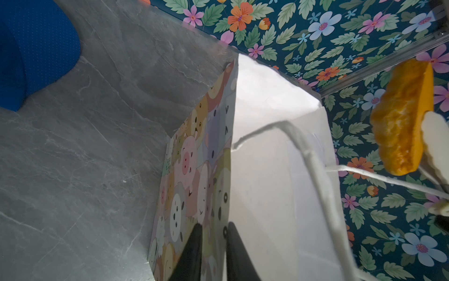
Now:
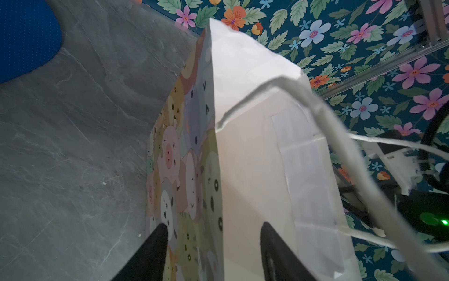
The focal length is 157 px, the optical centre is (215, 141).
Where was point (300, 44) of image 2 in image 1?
[309, 37]
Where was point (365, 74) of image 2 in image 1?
[378, 65]
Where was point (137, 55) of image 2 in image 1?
[148, 58]
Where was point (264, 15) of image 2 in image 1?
[272, 10]
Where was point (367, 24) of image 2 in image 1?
[380, 13]
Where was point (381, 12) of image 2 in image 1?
[396, 0]
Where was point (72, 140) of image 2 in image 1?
[94, 143]
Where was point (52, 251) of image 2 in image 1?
[83, 241]
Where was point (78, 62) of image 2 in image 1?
[96, 69]
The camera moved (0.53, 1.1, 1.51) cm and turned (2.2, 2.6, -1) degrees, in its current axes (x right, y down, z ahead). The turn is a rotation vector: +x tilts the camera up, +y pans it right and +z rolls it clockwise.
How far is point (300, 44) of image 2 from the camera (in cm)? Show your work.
Same point in image 1: (309, 37)
Lens distortion: small, but non-square pixels can throw off triangulation
Depth by eye: about 54.1 cm
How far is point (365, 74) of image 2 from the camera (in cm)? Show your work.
Same point in image 1: (378, 65)
Lens distortion: small
With the camera's turn undone = (378, 65) rotated by (-2.2, -2.6, 1) degrees = (362, 78)
Disparity in y = 78 - 74 = 4 px, too small to triangulate
Depth by eye: about 65.4 cm
